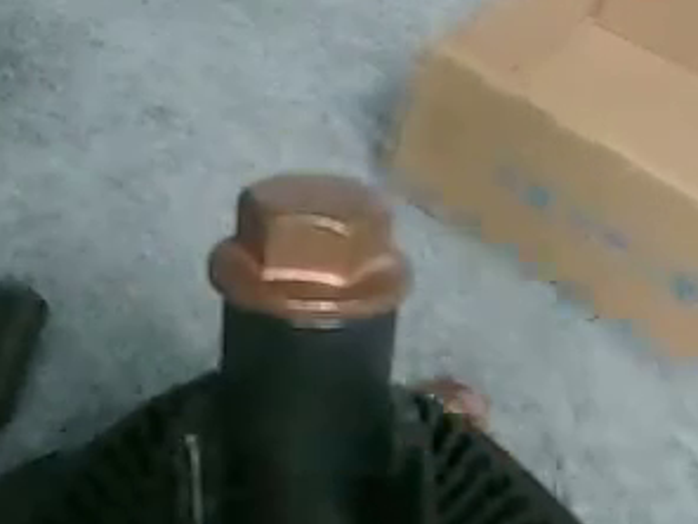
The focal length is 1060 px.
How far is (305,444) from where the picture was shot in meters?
0.116

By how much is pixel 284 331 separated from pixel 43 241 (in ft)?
0.600

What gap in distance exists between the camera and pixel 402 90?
361 mm

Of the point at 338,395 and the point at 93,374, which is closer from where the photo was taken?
the point at 338,395

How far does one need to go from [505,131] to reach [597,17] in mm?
159

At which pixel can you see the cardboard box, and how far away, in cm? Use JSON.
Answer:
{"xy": [649, 239], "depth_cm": 27.2}

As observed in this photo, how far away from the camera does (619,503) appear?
9.94 inches

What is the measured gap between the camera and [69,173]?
0.980ft

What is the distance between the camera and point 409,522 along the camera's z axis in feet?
0.385

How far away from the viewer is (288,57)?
36.2cm

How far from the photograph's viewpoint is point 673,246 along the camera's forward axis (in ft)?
0.884

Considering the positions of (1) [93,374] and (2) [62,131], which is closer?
(1) [93,374]

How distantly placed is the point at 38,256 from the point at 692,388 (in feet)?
0.572

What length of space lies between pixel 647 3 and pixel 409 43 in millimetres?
97

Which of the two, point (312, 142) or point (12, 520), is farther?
point (312, 142)

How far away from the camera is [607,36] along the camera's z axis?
413 millimetres

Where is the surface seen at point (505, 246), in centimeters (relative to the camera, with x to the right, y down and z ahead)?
(4.5, -0.4, 30.3)

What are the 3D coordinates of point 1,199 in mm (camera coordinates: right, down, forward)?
(-93, -17, 286)
